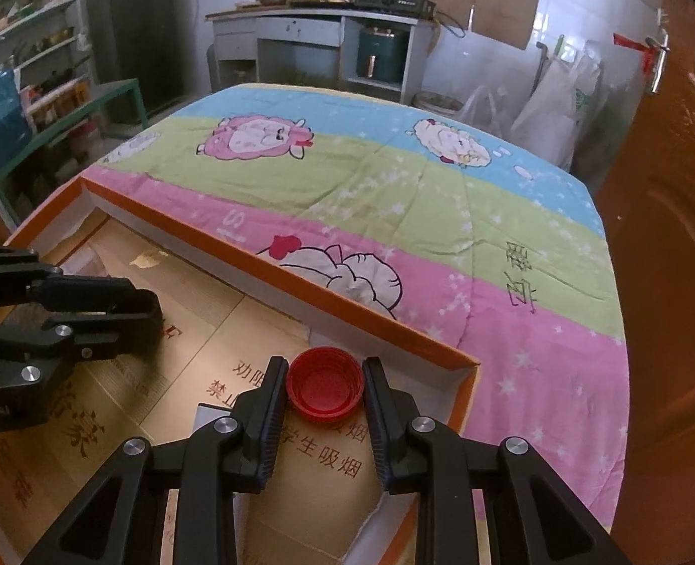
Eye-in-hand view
Estimate the camera's range to point (477,66). In cm, please. Approximately 127.2 cm
how far away is point (467,158) from the camera in this shot
In cm, please. Approximately 27.6 cm
Say the depth of point (441,159). In cm, please. Approximately 26.6 cm
Point (401,160) is how far from the camera in cm? Approximately 25.3 cm
